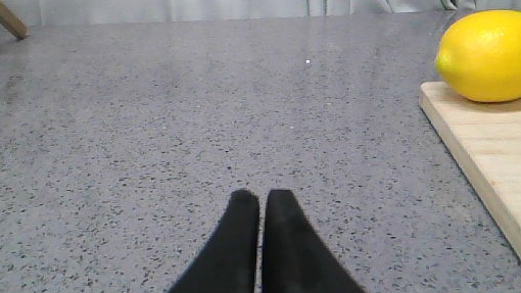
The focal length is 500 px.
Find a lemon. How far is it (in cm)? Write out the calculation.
Location: (498, 54)
Opposite edges: (498, 10), (498, 101)
Apparent size = 101 - 10 = 91 px
Physical size ≈ 6.4 cm
Distance from the camera = focal length · physical size / apparent size = 500 · 6.4 / 91 = 35.2 cm
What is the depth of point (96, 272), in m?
0.245
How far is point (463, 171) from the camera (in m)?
0.308
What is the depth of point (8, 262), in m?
0.253
